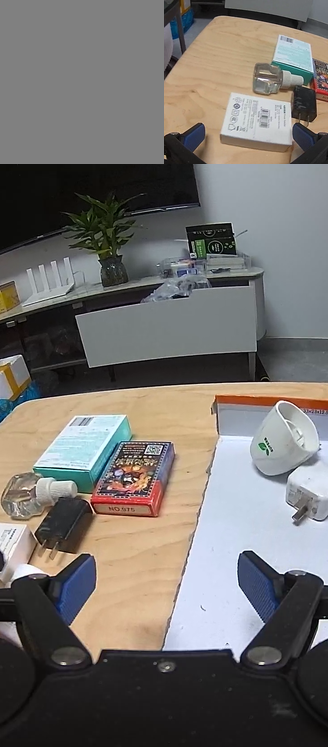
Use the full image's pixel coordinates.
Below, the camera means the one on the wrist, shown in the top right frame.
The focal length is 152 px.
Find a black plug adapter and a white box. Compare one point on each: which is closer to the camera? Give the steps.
Black plug adapter: at (304, 107), depth ≈ 19.0 cm
White box: at (257, 121), depth ≈ 16.4 cm
Depths: 16.4 < 19.0
Closer to the camera: white box
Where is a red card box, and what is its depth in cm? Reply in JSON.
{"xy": [327, 81], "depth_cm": 23.4}
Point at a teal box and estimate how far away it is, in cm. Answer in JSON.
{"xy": [293, 56], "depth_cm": 24.7}
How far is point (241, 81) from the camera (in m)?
0.235
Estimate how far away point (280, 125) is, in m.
0.164
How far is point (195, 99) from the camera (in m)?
0.203
